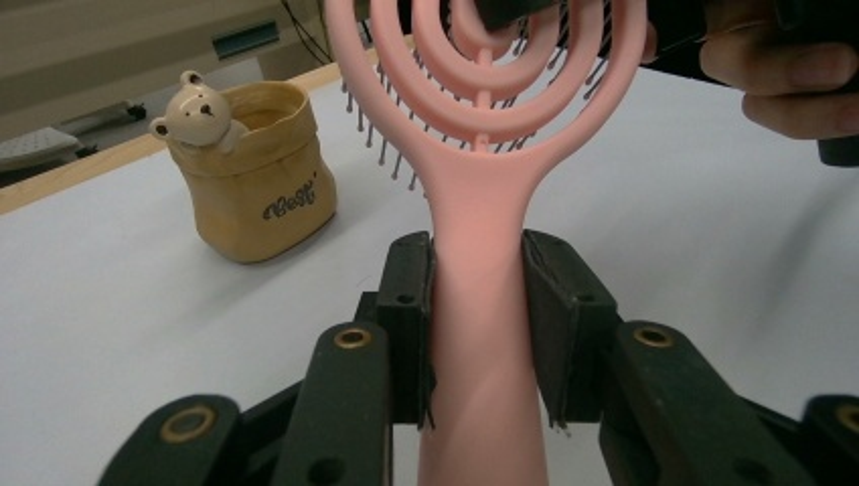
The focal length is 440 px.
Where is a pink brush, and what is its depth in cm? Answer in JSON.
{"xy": [481, 448], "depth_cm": 8.2}
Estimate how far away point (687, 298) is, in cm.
21.8
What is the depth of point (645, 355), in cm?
5.9
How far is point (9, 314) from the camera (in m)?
0.242
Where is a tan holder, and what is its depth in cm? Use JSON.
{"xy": [264, 189], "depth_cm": 23.2}
